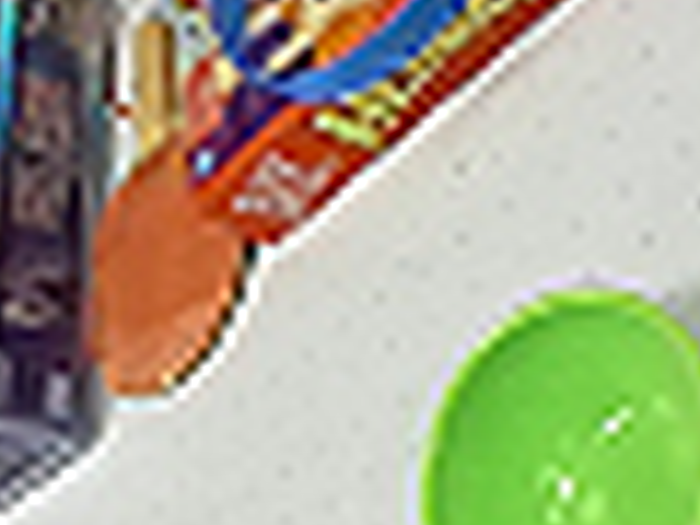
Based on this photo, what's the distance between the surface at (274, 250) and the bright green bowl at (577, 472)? 24.8 cm
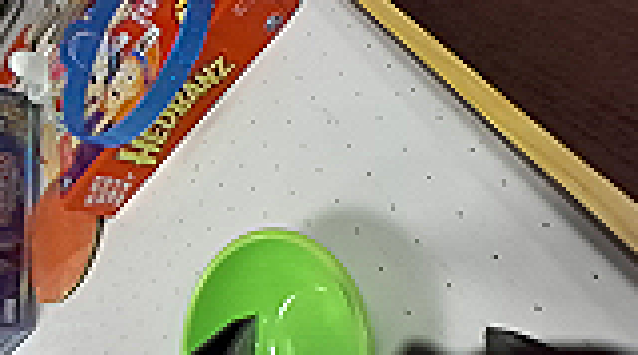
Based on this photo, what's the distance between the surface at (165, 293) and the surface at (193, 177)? 9.8 cm
